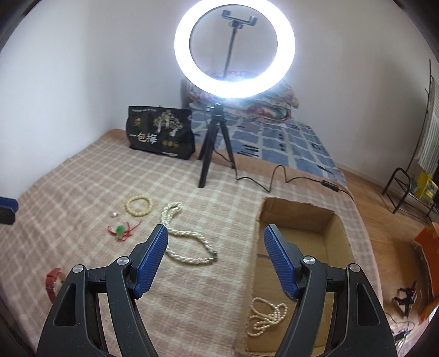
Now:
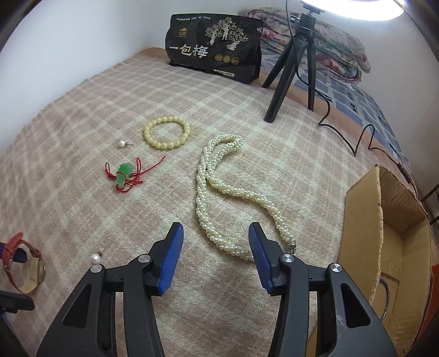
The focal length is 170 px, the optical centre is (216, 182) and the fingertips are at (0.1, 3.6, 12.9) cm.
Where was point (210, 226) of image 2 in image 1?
[170, 250]
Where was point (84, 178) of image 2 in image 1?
[95, 235]
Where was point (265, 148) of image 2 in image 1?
[197, 206]
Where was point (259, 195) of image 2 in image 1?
[194, 232]
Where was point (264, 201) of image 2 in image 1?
[197, 235]
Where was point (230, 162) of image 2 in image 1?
[177, 218]
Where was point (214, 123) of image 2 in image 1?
[166, 196]
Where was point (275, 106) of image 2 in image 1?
[203, 176]
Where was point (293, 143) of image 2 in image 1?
[215, 198]
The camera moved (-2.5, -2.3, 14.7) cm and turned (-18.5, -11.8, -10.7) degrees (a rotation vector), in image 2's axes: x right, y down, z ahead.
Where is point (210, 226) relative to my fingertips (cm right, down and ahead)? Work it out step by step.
Match in image 1: (170, 250)
Lens distortion: too large to triangulate
Depth by eye ~ 13.1 cm
Right of the camera = (x - centre x) * depth / focal length = (210 - 216) * 13.1 / 170 = -0.5 cm
Down from the camera = (y - centre y) * depth / focal length = (226 - 182) * 13.1 / 170 = 3.4 cm
Offset = (right, down, depth) - fingertips = (-0.5, 3.4, 13.1) - (0.1, 3.6, 12.9) = (-0.6, -0.2, 0.2) cm
Between the fingers? yes
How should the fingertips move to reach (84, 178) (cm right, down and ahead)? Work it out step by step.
Match in image 1: (95, 235)
Lens distortion: too large to triangulate
Depth by eye ~ 14.8 cm
Right of the camera ~ -14.8 cm
Down from the camera ~ -0.5 cm
Offset = (right, down, depth) - fingertips = (-14.8, -0.5, 14.8) - (0.1, 3.6, 12.9) = (-14.9, -4.1, 1.9) cm
Between the fingers? no
